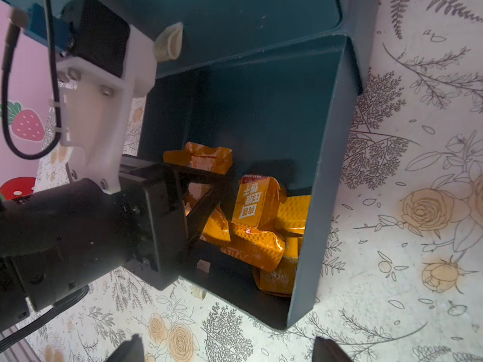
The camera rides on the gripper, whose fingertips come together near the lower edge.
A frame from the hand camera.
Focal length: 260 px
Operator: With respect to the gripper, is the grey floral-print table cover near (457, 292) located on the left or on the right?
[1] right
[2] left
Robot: 1
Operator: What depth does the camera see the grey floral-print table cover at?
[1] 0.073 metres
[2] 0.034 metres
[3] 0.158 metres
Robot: 3
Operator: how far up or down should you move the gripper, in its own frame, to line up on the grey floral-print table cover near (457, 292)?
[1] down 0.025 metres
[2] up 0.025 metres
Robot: 1
